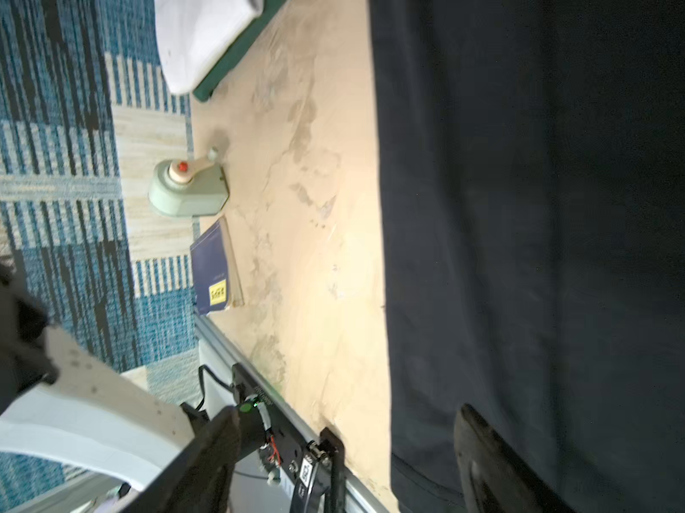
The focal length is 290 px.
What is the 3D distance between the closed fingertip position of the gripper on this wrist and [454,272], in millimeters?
117

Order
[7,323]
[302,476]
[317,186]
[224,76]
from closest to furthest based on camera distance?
[7,323], [317,186], [302,476], [224,76]

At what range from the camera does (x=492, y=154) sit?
155mm

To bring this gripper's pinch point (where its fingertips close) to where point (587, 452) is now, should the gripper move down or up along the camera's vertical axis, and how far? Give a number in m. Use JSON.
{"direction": "down", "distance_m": 0.042}

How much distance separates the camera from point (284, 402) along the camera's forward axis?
38.6 centimetres

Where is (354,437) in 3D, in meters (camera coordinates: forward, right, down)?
(0.286, 0.012, 0.168)

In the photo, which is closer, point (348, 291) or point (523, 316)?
point (523, 316)

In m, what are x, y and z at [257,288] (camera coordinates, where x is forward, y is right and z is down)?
(0.399, -0.117, 0.042)

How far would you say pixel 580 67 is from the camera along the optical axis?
0.405 feet

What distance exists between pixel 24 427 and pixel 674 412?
345 mm

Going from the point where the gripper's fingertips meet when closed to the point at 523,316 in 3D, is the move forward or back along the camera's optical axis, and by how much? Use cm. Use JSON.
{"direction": "forward", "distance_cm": 6.0}

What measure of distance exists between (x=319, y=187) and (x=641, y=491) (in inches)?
10.45

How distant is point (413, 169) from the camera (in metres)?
0.19

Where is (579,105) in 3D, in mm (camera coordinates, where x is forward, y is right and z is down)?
(126, 106, -63)

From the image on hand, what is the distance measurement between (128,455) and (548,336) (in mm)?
339

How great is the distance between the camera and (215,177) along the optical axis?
40.8 centimetres

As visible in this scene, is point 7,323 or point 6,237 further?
point 6,237

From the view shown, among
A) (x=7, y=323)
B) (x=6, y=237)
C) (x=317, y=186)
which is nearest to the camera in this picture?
(x=7, y=323)

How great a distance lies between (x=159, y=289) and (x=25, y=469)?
34.1 centimetres

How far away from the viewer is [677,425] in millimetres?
118

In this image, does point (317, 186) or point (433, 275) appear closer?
point (433, 275)

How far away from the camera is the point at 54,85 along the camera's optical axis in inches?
16.93

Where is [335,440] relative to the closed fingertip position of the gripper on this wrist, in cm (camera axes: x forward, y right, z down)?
(21.1, -0.8, 13.2)

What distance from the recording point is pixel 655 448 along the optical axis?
124 millimetres

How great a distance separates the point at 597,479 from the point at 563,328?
0.07 meters

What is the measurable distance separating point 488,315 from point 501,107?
107 mm

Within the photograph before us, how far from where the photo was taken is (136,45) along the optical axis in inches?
18.84
